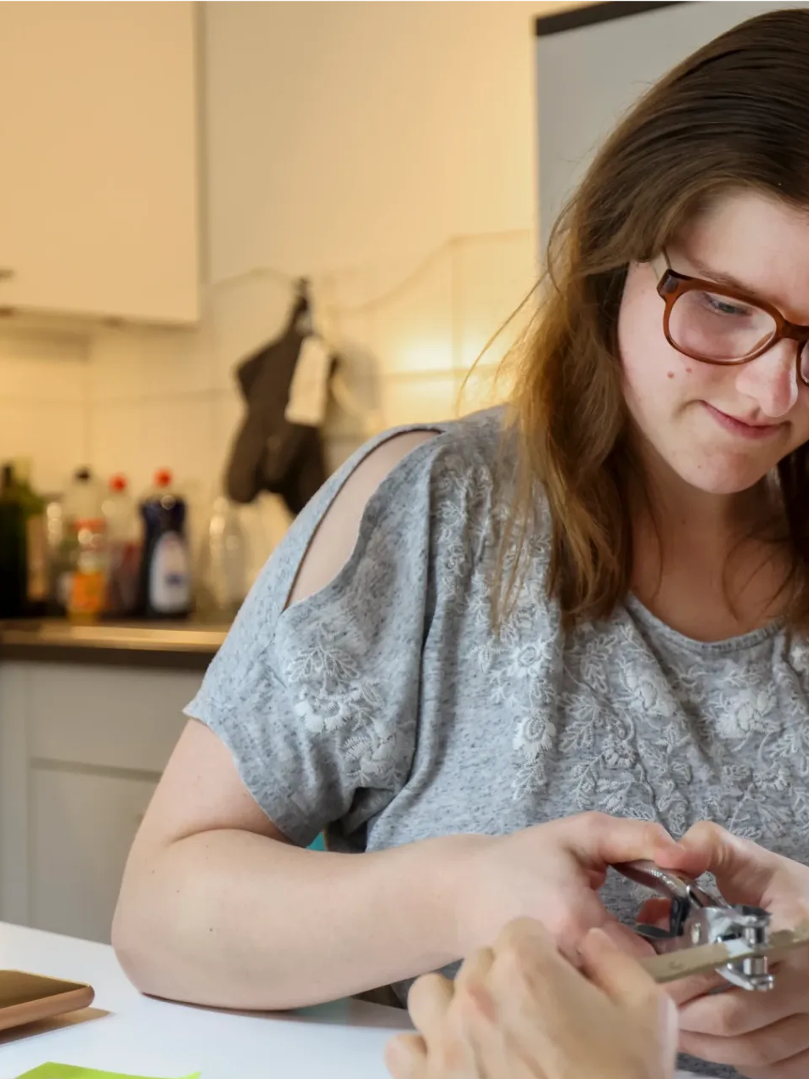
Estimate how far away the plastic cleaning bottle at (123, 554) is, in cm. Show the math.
Opposite edges: (118, 473), (127, 617)
Actual span ~ 27.4 cm
Apparent span = sqrt((127 - 118)**2 + (617 - 473)**2) = 144 px
Focal length ~ 1670 px
Distance = focal length * actual span / apparent span = 1670 * 27.4 / 144 = 317.8 cm
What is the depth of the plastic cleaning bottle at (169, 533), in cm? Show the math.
Opposite edges: (161, 468), (168, 617)
Actual span ~ 27.8 cm
Apparent span = sqrt((168 - 161)**2 + (617 - 468)**2) = 149 px
Distance = focal length * actual span / apparent span = 1670 * 27.8 / 149 = 311.6 cm
